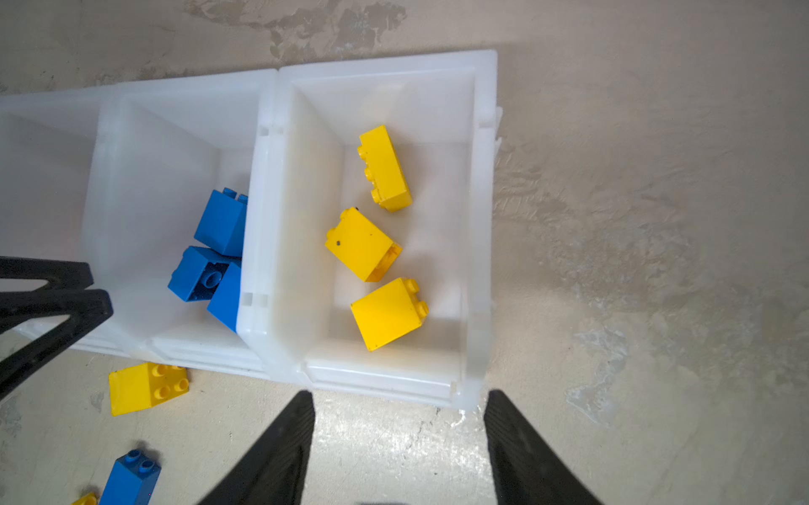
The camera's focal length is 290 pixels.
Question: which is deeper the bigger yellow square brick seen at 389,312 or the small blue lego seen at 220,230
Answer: small blue lego

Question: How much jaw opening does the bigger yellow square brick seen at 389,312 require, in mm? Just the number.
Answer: 42

